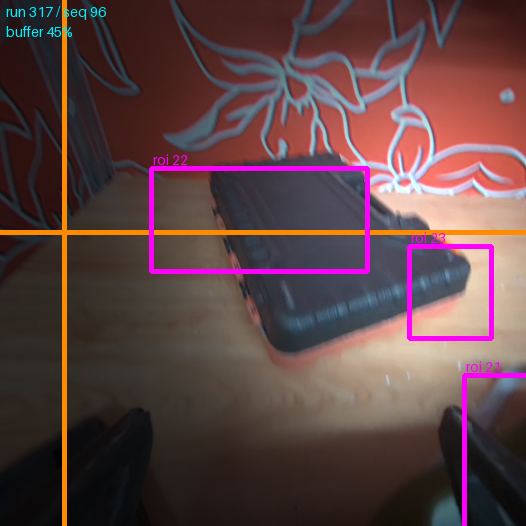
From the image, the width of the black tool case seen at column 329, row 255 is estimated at 18.1cm.
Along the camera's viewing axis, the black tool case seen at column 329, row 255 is 25.3cm out.
